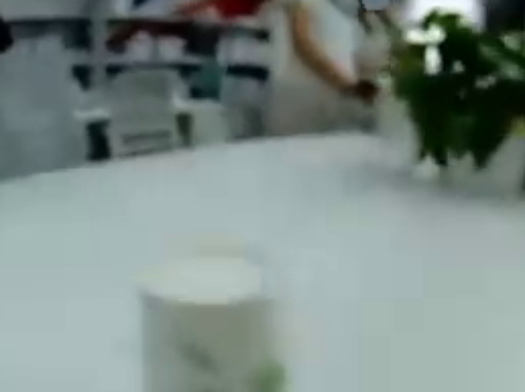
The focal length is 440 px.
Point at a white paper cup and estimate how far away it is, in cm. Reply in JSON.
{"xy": [212, 364], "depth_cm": 14.2}
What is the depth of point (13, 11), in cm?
361.4
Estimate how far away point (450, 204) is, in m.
0.579
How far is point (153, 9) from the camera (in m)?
4.711
